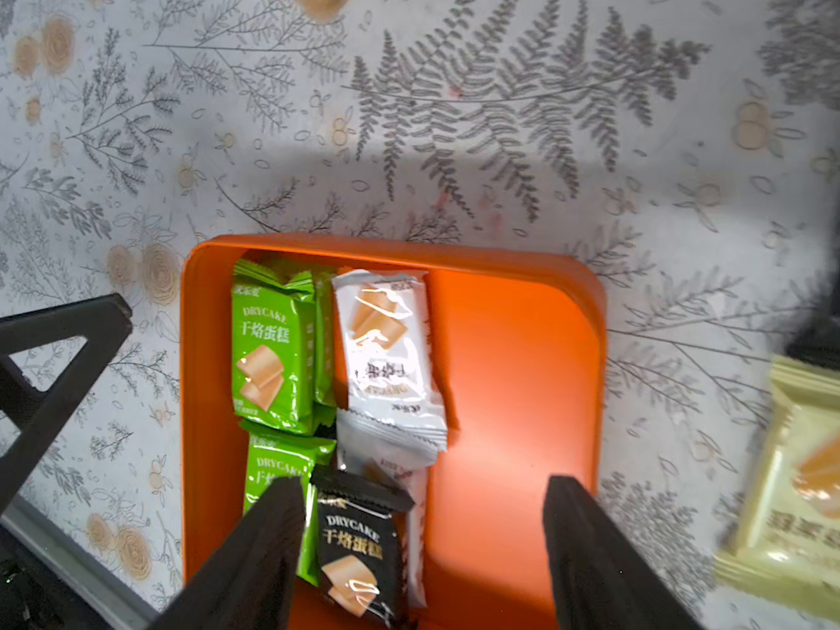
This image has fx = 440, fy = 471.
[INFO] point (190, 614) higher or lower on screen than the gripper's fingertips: lower
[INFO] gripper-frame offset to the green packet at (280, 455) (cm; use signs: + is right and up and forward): -7.3, -9.6, 9.1
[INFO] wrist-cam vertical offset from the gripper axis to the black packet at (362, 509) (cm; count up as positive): -9.8
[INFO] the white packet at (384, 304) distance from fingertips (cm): 11.5
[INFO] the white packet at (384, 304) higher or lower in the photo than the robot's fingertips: higher
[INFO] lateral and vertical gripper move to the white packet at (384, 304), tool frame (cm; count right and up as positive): -2.0, -2.4
